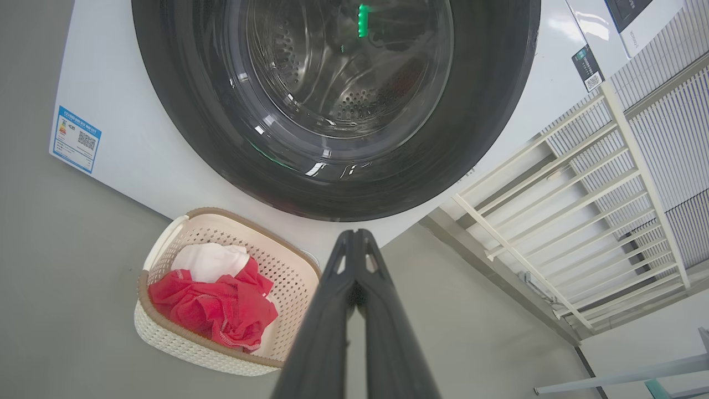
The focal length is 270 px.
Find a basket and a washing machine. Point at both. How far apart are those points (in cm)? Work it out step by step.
Basket: pixel (210, 225), depth: about 49.1 cm
Washing machine: pixel (303, 114), depth: about 45.3 cm
Offset in the image plane: about 26.0 cm
Depth offset = 49.1 - 45.3 = 3.8 cm
Straight-line distance = sqrt(offset in the image plane^2 + depth offset^2) = sqrt(26.0^2 + 3.8^2) = 26.3 cm
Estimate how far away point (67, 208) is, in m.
0.435
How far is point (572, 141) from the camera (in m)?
1.340
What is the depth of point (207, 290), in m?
0.398
